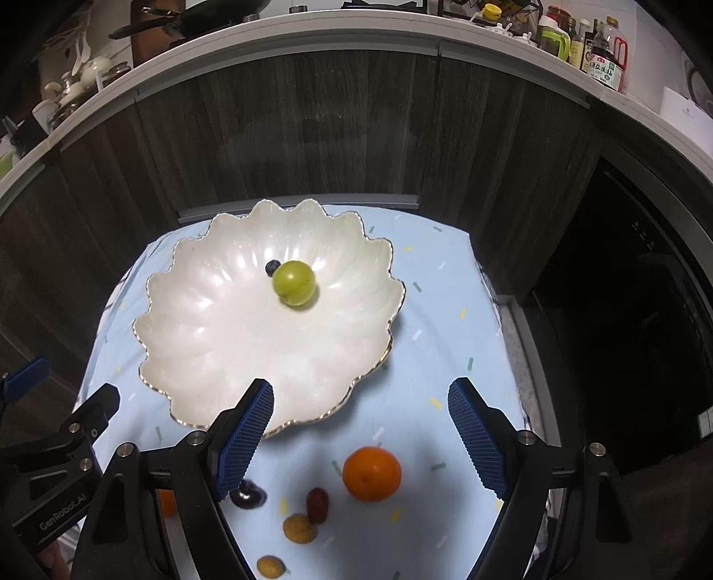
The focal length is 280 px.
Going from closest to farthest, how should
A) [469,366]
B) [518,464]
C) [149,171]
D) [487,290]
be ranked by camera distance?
1. [518,464]
2. [469,366]
3. [487,290]
4. [149,171]

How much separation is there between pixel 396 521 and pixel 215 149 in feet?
2.127

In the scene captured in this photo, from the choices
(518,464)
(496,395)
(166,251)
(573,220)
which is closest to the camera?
(518,464)

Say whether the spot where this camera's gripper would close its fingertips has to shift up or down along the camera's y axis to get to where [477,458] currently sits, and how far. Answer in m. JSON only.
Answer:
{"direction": "down", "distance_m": 0.017}

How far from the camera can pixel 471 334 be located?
0.288 meters

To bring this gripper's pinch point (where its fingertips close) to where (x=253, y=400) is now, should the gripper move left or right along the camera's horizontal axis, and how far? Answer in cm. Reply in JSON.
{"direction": "left", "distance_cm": 4.1}

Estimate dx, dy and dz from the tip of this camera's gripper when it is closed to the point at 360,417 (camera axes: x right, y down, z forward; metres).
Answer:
(-0.001, 0.066, 0.112)

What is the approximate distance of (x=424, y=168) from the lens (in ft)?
1.640

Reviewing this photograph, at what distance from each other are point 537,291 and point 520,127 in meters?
0.489

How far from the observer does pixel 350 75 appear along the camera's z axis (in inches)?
13.58

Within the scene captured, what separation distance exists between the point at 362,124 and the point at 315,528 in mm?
581

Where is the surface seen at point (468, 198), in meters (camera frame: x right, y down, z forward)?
(0.243, -0.245, 0.552)

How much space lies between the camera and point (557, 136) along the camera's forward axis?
38.9 cm

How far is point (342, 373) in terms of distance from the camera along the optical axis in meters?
0.244

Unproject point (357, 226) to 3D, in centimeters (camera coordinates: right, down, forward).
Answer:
(-0.4, -9.4, 31.0)

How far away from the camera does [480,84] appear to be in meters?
0.338

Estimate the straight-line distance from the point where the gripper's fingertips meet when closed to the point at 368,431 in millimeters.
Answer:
130

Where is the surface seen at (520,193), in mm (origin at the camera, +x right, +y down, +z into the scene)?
(374, -265, 525)

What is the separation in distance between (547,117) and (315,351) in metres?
0.615

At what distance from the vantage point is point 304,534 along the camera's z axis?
159mm

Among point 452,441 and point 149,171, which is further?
point 149,171

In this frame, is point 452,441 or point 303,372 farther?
point 303,372

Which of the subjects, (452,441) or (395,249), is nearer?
(452,441)

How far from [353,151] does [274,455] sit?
1.671ft

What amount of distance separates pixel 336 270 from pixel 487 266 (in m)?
0.568

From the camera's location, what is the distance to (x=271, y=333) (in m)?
0.292

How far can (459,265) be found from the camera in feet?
1.137
